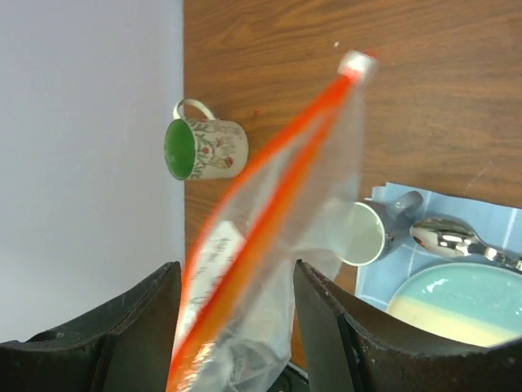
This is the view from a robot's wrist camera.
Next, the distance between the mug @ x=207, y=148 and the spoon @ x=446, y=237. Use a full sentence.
The segment joining the mug @ x=207, y=148 and the spoon @ x=446, y=237 has a length of 35.8 centimeters.
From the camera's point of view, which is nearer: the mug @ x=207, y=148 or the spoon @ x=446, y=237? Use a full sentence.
Checking the mug @ x=207, y=148 against the spoon @ x=446, y=237, the one with less depth is the spoon.
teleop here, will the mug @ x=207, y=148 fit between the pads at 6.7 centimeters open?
nope
